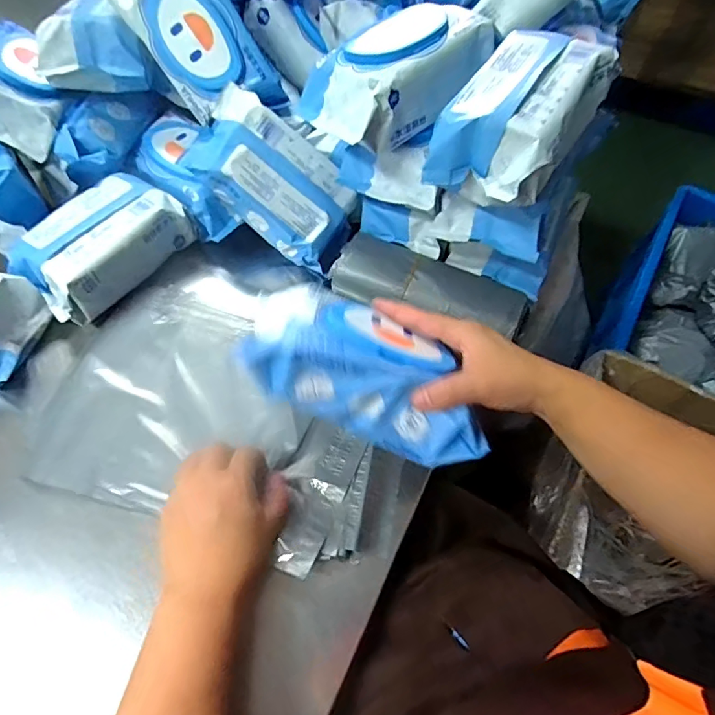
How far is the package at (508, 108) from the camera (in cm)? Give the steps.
Edges: (583, 38), (469, 199)
Real size ≈ 17.7 cm
Size in the image = √((583 - 469)² + (199 - 38)²) = 197 px
Focal length ≈ 470 px
Depth = focal length · real size / size in the image = 470 · 17.7 / 197 = 42.2 cm
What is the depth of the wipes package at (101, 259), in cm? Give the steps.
Edges: (45, 301), (176, 198)
Real size ≈ 18.4 cm
Size in the image = √((176 - 45)² + (301 - 198)²) = 167 px
Depth = focal length · real size / size in the image = 470 · 18.4 / 167 = 51.8 cm
